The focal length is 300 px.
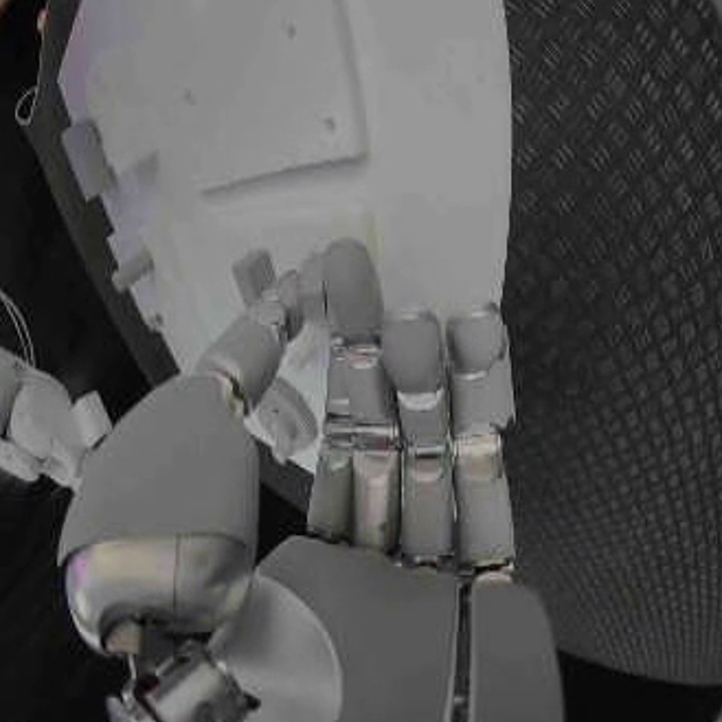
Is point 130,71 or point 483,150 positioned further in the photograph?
point 130,71

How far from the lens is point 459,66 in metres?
0.07

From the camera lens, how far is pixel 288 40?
0.08 metres

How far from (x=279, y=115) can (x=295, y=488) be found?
1.155 feet

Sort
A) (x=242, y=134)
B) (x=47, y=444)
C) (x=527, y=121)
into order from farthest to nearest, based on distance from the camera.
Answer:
(x=47, y=444), (x=242, y=134), (x=527, y=121)

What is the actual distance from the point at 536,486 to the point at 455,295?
10.4cm

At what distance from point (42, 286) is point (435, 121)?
0.85m

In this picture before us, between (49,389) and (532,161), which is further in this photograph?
(49,389)

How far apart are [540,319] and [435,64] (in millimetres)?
82

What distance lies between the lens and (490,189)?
9.2cm

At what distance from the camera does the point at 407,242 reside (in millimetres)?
117

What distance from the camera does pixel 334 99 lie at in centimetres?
8.9

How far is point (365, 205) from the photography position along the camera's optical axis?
0.11m

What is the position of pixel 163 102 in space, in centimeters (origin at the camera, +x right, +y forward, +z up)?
(-10.9, 12.5, 12.5)

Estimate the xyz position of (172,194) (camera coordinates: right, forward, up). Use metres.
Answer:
(-0.127, 0.168, 0.096)

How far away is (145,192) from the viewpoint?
7.20 inches

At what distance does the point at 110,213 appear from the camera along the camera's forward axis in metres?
0.23

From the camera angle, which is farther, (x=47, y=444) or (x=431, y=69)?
(x=47, y=444)

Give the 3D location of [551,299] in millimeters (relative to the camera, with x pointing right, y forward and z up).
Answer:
(73, 103, 19)

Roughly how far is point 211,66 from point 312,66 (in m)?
0.06

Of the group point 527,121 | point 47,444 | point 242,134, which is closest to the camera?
point 527,121

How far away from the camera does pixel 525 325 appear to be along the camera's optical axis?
0.11m
